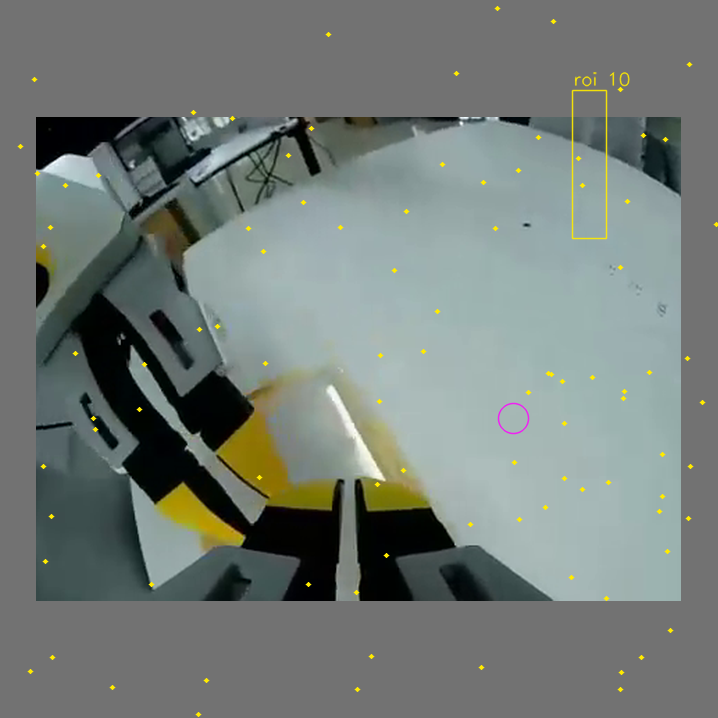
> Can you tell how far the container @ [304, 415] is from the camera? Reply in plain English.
Around 0.246 metres.
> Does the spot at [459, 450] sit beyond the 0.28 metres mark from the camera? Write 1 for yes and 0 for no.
0
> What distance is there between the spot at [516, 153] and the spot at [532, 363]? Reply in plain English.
Estimated: 0.577 metres.
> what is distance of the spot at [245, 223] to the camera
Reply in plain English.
That's 0.535 metres.
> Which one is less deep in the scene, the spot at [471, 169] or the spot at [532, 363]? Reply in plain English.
Should be the spot at [532, 363].
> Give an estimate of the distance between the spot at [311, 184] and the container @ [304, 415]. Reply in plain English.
About 0.550 metres, straight-line.
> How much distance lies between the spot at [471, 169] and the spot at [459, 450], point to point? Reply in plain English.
I get 0.522 metres.
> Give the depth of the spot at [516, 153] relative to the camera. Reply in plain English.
The camera is 0.478 metres from the spot at [516, 153].
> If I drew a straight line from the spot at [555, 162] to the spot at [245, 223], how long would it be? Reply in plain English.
Around 0.704 metres, point to point.
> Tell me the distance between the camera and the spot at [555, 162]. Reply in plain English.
The camera is 0.434 metres from the spot at [555, 162].
